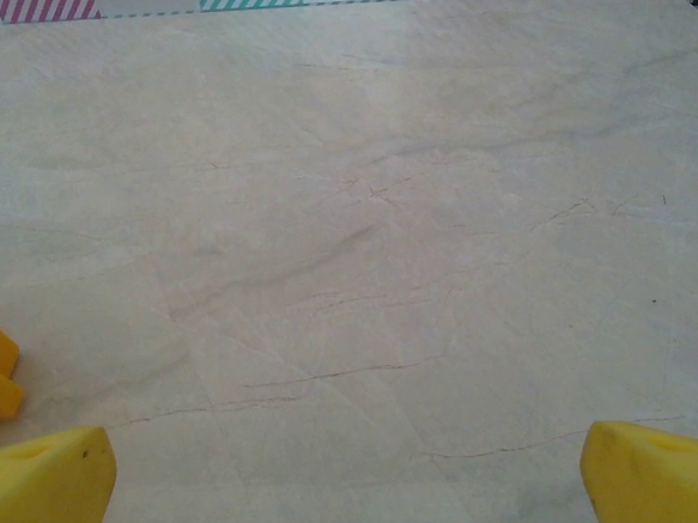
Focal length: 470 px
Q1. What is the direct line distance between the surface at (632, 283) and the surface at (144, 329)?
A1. 197 mm

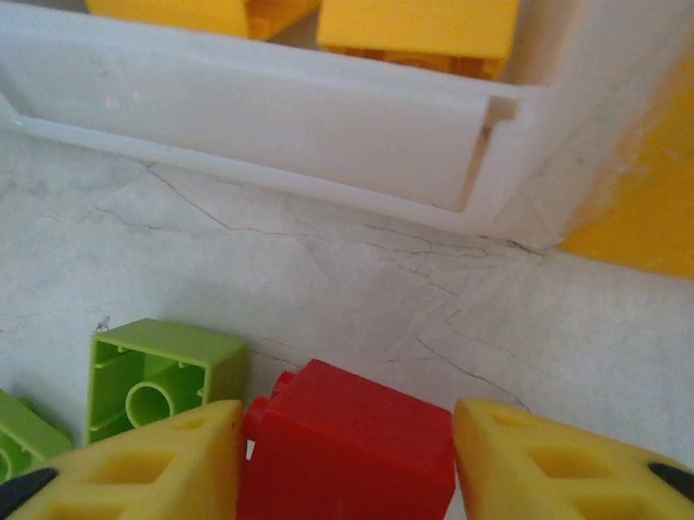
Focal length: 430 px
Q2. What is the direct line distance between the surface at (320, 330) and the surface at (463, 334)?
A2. 36 mm

